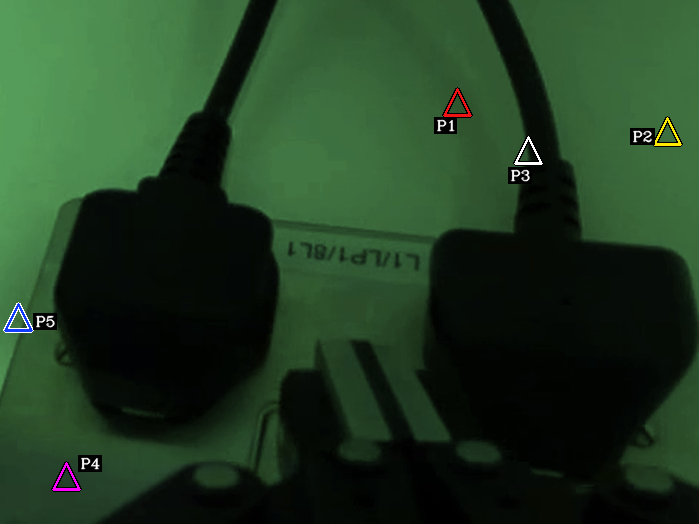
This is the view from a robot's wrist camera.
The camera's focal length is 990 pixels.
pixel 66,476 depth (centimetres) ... 20.1
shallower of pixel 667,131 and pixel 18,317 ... pixel 18,317
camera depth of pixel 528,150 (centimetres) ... 24.4
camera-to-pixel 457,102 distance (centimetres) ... 26.8
